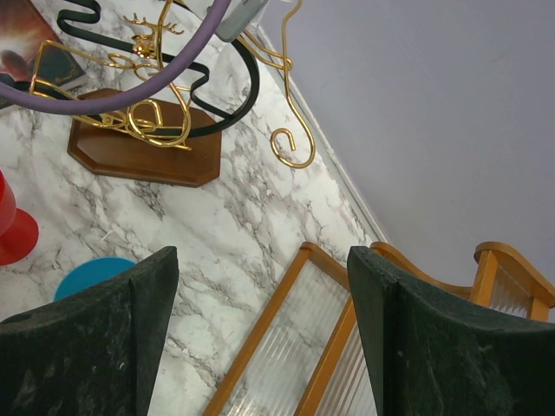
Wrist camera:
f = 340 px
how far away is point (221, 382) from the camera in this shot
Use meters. Approximately 0.472 meters.
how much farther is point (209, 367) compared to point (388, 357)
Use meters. Approximately 0.380 meters.
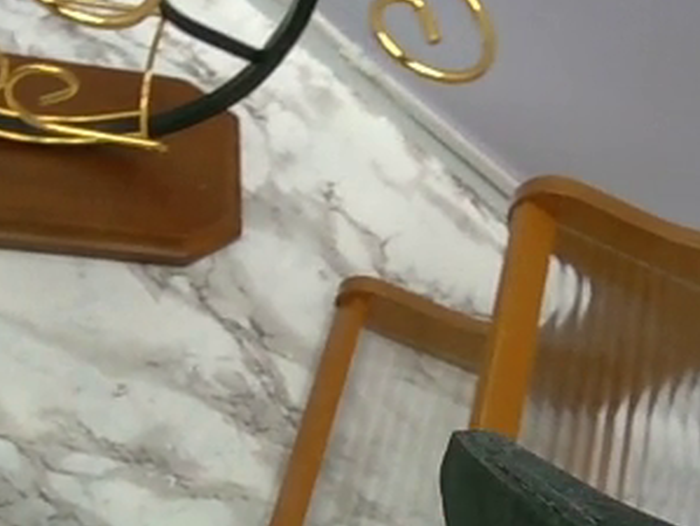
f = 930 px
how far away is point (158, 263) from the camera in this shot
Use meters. Approximately 0.548 meters.
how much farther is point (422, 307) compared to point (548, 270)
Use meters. Approximately 0.115 meters.
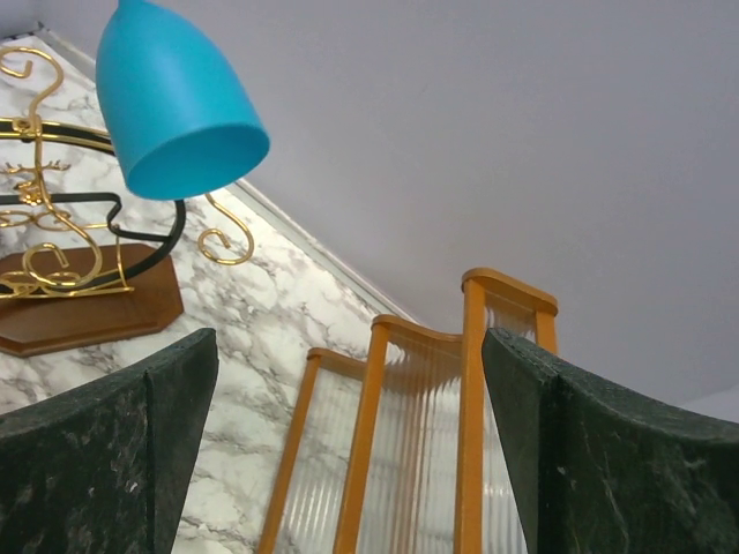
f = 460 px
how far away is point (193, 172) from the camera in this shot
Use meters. Approximately 0.284 meters.
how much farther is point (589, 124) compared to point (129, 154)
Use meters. Approximately 0.243 meters.
